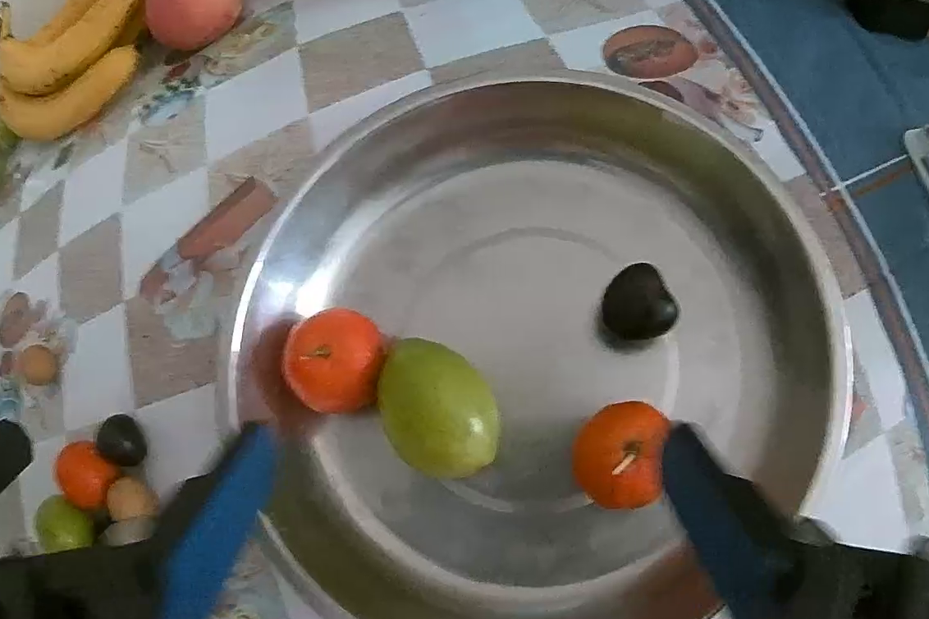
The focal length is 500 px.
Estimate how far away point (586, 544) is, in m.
0.163
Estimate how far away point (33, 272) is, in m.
0.254
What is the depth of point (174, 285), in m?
0.226
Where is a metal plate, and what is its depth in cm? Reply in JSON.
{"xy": [547, 152], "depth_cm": 20.8}
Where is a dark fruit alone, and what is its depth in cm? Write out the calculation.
Pixel: (638, 303)
Endpoints: (613, 277), (651, 343)
Span in pixels = √((651 - 613)² + (343 - 277)²) = 76 px
Real span ≈ 2.7 cm
Depth = focal length × real span / span in pixels = 500 × 2.7 / 76 = 17.8 cm
